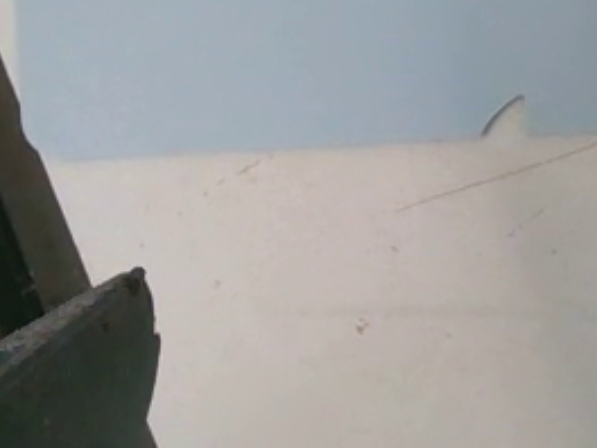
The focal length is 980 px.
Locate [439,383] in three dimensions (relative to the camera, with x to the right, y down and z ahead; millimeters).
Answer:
(44, 48, 295)

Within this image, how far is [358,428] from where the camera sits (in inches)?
11.79

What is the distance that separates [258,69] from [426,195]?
6.3cm

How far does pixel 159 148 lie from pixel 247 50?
0.129 ft

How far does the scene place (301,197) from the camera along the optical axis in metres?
0.30

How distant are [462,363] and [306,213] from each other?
0.07 m

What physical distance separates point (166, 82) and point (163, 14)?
0.79 inches

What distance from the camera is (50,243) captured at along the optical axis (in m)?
0.31

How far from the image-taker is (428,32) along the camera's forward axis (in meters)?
0.29

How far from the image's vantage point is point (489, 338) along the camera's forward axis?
11.49 inches

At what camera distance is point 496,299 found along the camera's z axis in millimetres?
291

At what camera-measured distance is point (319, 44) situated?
0.29 m

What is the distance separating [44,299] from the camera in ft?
1.03

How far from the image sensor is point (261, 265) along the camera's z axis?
29.9cm

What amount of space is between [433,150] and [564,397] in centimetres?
8.5

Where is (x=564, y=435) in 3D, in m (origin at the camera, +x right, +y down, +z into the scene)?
(0.081, 0.064, 0.291)

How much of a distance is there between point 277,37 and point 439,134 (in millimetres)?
57

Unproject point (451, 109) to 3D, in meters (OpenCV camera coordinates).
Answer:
(0.046, -0.034, 0.288)
